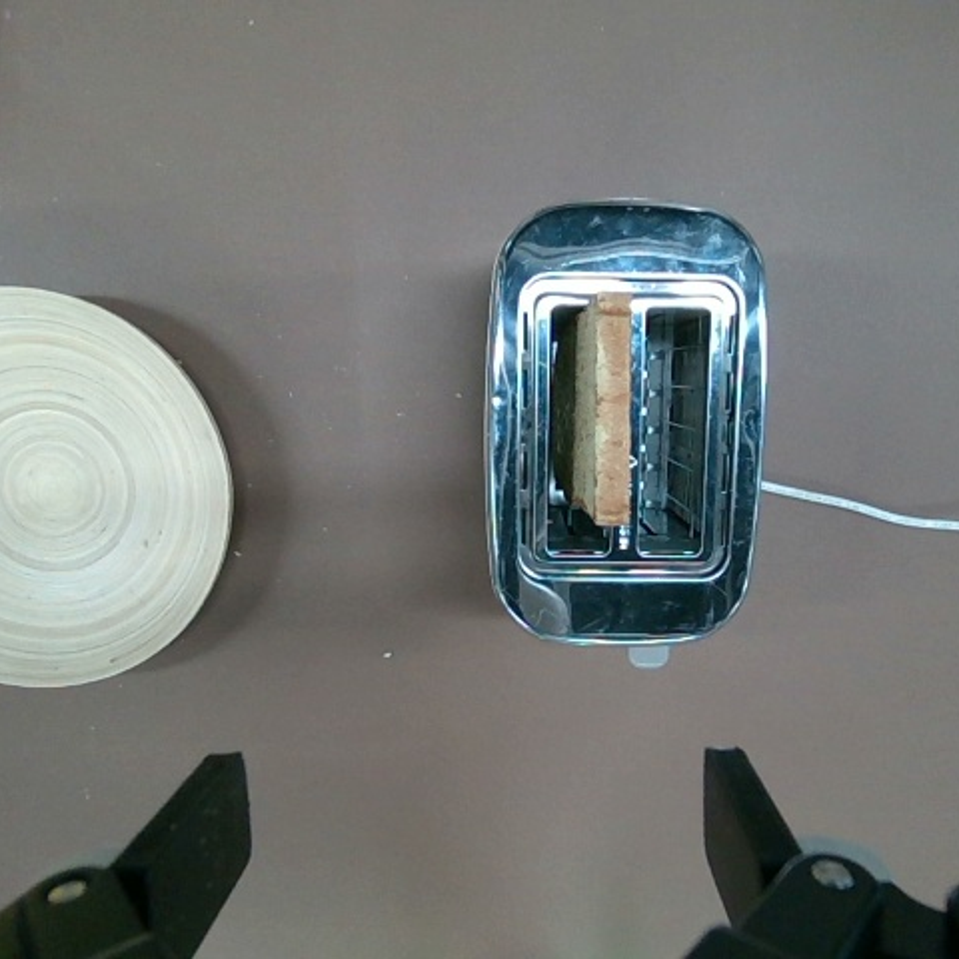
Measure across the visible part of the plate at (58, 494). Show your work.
Physical size ≈ 29.7 cm
Edge pixels: (57, 294), (57, 684)
Apparent size = 684 − 294 = 390 px
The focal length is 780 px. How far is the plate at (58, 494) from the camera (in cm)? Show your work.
Depth = focal length × physical size ÷ apparent size = 780 × 29.7 ÷ 390 = 59.4 cm
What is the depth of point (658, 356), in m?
0.54
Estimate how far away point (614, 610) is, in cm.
44.2
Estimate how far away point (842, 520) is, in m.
0.62
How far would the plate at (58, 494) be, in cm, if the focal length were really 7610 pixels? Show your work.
Depth = focal length × physical size ÷ apparent size = 7610 × 29.7 ÷ 390 = 579.5 cm
